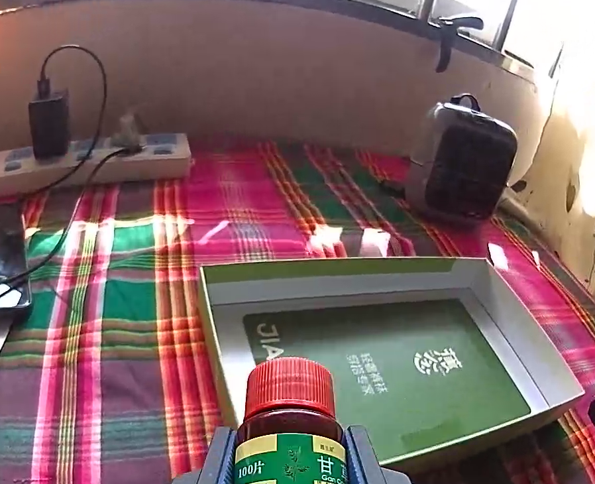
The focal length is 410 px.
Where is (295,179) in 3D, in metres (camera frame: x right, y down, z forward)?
(-0.002, -0.073, 0.469)

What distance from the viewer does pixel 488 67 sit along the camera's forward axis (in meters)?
0.557

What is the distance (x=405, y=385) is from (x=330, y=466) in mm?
173

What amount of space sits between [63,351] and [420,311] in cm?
25.8

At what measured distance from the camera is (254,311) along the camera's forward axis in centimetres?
27.0

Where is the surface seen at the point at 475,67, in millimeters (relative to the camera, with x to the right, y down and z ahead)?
(270, -284, 554)

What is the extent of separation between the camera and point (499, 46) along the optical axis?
54.8cm

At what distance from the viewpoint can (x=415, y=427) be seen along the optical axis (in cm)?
21.7

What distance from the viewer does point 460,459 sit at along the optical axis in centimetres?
19.9

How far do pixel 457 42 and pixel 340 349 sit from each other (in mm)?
511

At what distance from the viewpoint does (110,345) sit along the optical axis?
0.729 ft

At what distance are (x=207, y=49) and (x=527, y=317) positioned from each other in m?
0.461

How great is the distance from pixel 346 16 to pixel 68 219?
417mm

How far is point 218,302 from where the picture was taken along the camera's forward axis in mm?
266

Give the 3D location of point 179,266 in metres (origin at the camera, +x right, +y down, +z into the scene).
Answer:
(-0.088, 0.017, 0.298)

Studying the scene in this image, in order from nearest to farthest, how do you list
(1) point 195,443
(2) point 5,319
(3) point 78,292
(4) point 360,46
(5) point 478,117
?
(1) point 195,443, (2) point 5,319, (3) point 78,292, (5) point 478,117, (4) point 360,46

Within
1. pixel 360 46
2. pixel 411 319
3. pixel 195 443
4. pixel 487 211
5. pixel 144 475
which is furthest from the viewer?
pixel 360 46

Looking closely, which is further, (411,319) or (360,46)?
(360,46)

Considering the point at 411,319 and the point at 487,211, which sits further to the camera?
the point at 487,211

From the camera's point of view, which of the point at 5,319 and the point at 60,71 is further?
the point at 60,71

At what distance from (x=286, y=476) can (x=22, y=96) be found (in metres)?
0.555

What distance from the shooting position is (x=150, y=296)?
266mm

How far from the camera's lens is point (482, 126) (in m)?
0.400
